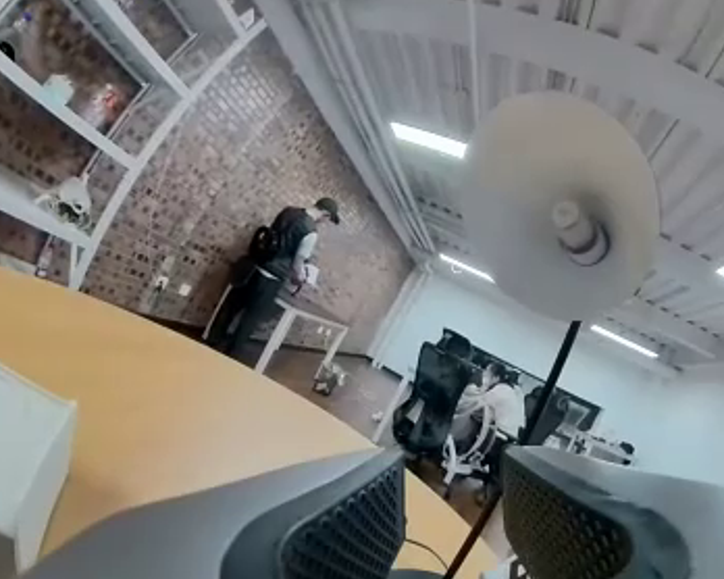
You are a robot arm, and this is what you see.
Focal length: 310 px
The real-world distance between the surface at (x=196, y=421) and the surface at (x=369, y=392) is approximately 3.579 metres.
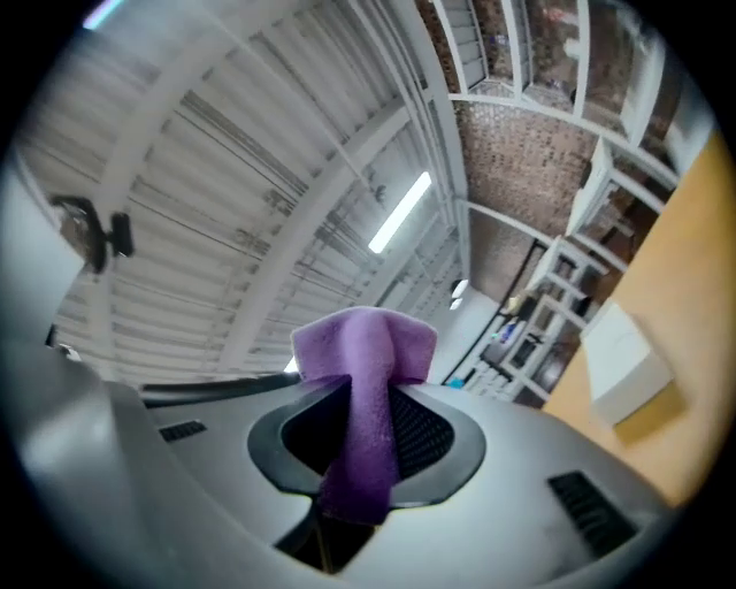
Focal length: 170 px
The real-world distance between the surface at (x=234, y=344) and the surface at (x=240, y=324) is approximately 0.302 metres.
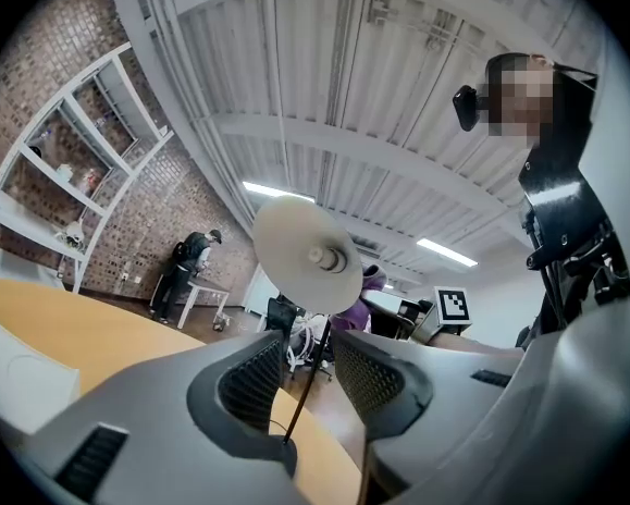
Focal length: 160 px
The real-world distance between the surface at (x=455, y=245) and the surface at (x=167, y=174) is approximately 5.128 metres.
